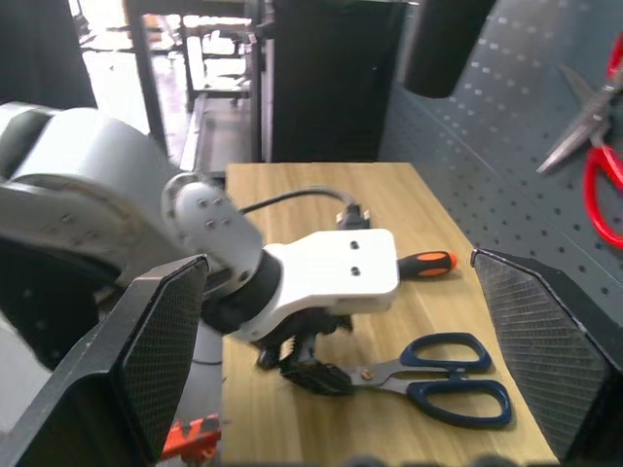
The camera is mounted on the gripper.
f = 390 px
In terms of distance from the camera, does the spot at pixel (448, 278) exceed the spot at pixel (345, 380)? (Y/N)

Y

What's the camera's distance to the spot at pixel (492, 388)? Tell me briefly.

Looks like 11.5 inches.

How far into the scene is the spot at pixel (214, 216), counting from the camera? Tell me briefly.

Roughly 8.0 inches.

